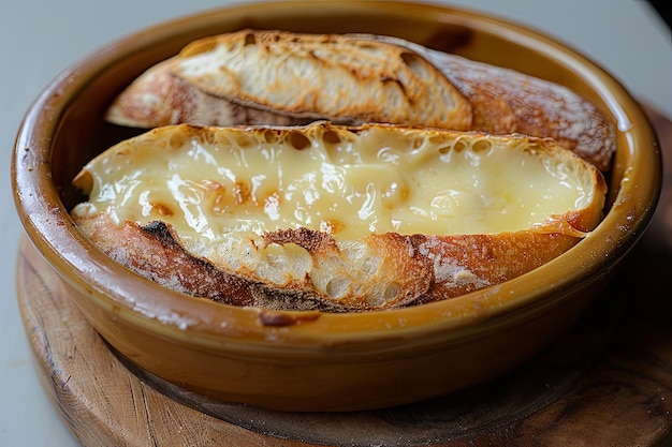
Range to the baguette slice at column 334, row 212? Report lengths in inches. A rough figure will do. Seen from the camera, the baguette slice at column 334, row 212 lies at a depth of 17 in.
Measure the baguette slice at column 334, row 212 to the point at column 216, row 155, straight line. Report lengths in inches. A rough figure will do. distance from the baguette slice at column 334, row 212 to the point at column 216, row 155 is roughly 2 in
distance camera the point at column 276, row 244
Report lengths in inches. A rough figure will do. Seen from the camera, the point at column 276, row 244 lies at a depth of 17 in.
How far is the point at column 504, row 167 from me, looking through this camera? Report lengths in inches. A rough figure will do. Looking through the camera, the point at column 504, row 167 is about 18 in away.
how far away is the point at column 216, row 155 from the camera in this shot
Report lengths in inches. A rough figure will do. The depth of the point at column 216, row 155 is 18 in.
